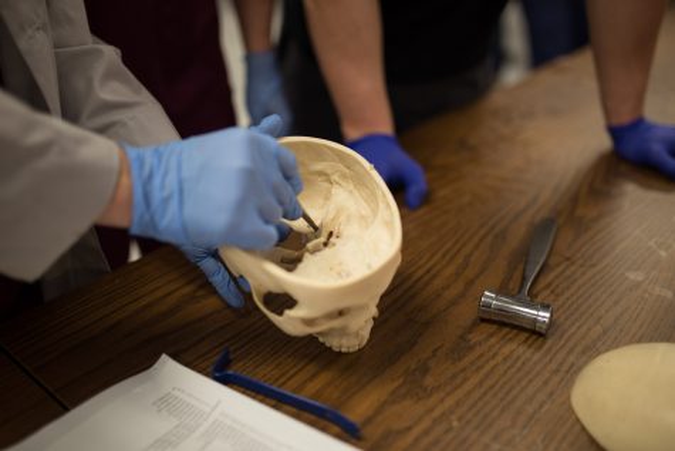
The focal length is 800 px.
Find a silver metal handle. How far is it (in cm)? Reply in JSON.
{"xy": [537, 253], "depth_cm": 85.6}
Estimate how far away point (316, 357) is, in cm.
75.9
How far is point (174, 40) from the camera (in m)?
1.137
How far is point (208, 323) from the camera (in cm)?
80.7
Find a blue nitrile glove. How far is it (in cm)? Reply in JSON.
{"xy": [215, 195], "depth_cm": 67.6}
